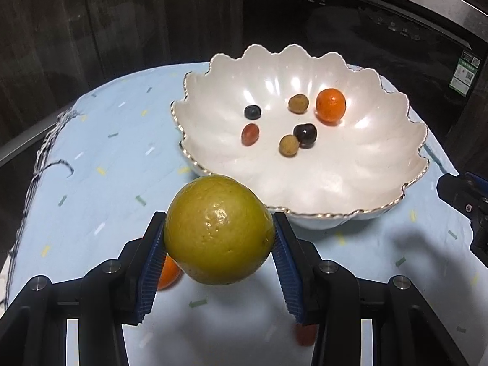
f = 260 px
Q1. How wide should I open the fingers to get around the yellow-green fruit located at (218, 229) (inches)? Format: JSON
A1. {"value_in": 1.7}

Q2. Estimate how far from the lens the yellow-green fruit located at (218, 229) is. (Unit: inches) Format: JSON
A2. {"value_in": 3.5}

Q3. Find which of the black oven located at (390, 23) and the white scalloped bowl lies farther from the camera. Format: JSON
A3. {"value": "black oven"}

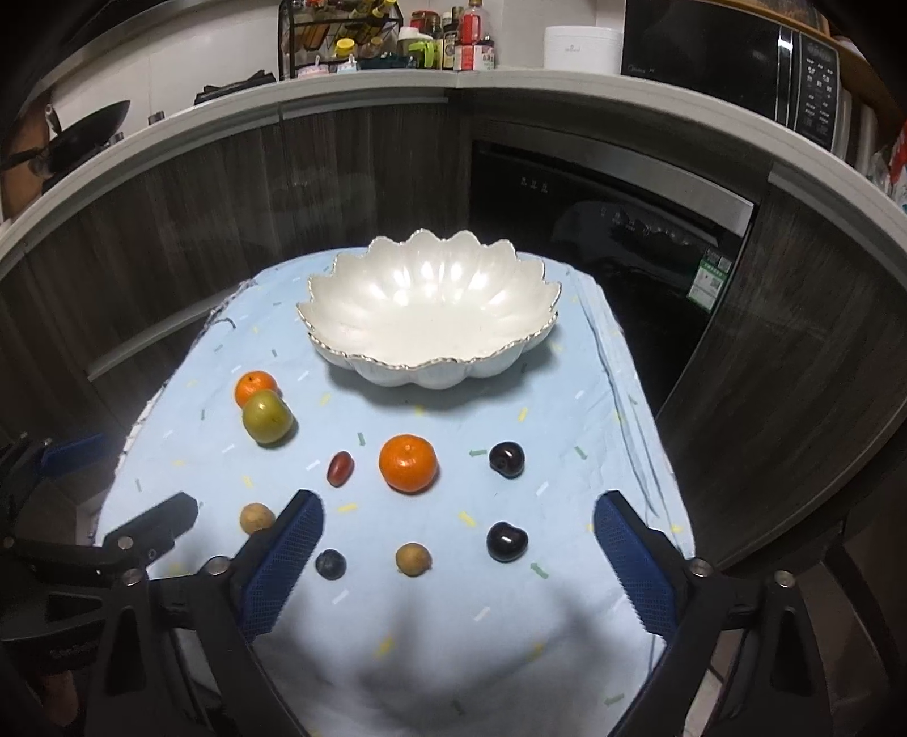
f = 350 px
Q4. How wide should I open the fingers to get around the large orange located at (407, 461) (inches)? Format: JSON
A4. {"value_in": 1.8}

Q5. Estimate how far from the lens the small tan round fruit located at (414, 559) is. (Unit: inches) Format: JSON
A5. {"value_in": 8.4}

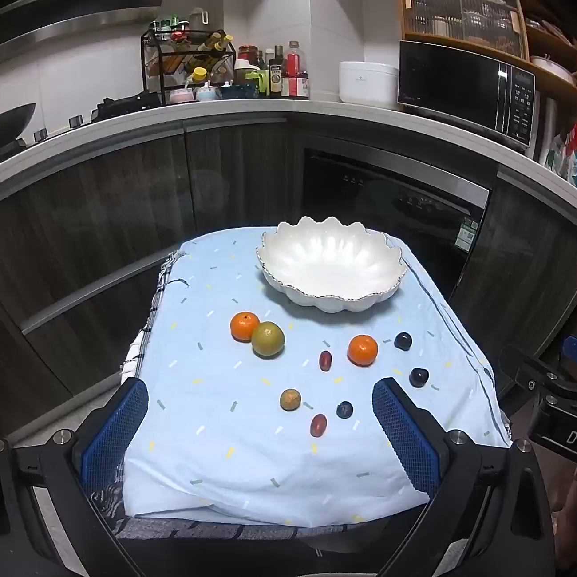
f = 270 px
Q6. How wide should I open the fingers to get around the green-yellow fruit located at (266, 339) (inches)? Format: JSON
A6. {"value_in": 1.8}

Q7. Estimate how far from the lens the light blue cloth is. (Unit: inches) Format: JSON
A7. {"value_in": 11.3}

